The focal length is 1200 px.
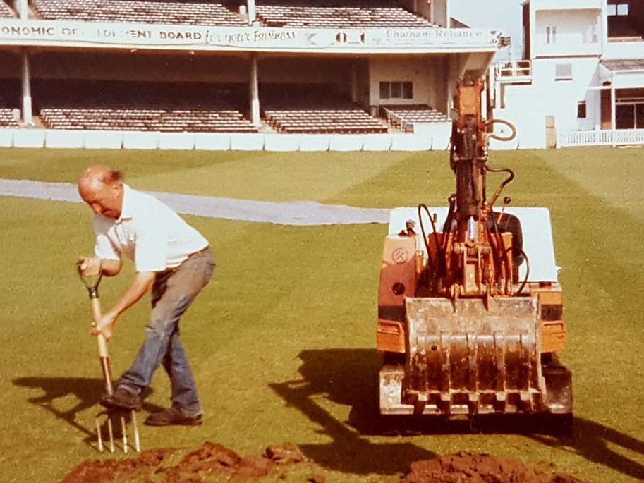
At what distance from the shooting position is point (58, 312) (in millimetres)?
14109

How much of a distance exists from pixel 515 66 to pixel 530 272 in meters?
51.2

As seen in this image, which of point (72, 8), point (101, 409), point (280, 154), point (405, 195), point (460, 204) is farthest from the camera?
point (72, 8)

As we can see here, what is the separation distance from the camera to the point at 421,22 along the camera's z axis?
57881mm

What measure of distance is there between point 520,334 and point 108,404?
2809mm

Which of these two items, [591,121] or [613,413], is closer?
[613,413]

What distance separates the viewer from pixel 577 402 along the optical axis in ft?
31.4

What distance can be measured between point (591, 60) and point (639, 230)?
41.9 metres

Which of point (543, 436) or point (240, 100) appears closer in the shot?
point (543, 436)

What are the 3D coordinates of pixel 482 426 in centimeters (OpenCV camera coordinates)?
(121, 139, 894)

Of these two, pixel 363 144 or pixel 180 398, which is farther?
pixel 363 144

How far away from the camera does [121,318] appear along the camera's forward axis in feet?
45.2

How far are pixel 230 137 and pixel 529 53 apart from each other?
78.5 ft

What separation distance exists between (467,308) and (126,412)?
258cm

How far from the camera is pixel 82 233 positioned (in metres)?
20.7

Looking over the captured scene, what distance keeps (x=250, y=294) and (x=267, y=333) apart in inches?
94.8

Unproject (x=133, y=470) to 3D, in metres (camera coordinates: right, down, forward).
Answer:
(-1.24, 1.51, 7.95)

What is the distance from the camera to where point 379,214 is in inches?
896

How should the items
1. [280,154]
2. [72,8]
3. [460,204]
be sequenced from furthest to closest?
[72,8], [280,154], [460,204]

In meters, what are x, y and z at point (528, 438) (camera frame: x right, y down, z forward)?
(1.50, 1.42, 8.60)

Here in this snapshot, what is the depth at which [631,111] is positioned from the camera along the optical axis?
6003cm

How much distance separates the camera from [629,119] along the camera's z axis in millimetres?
59927

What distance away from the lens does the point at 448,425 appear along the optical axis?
8969 mm
